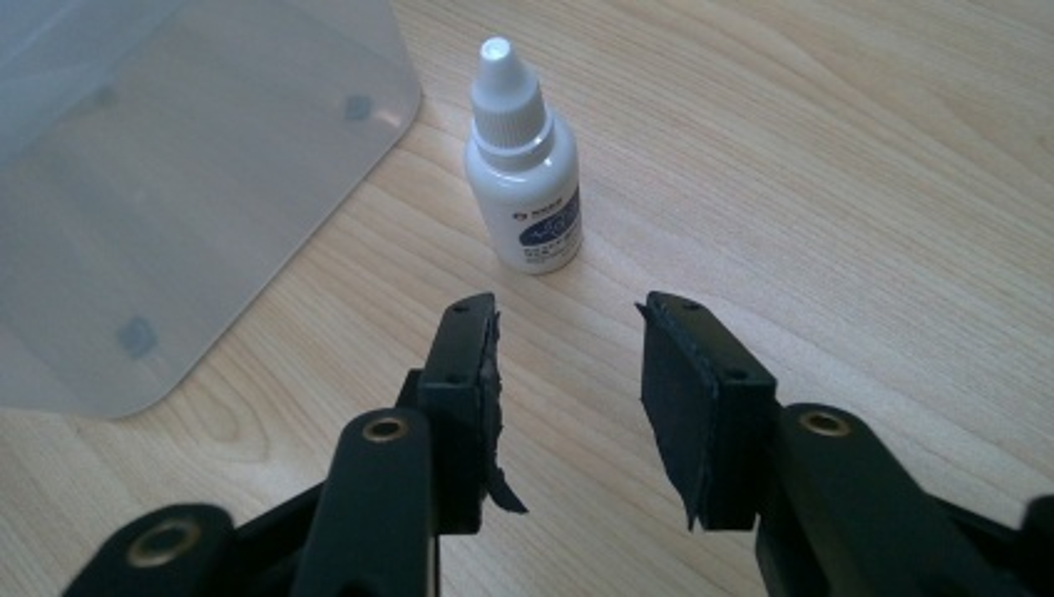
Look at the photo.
need width of the small white dropper bottle
Measure in millimetres. Just the number.
Answer:
29
The box is how far from the camera (millimetres)? Just the number.
Answer:
140
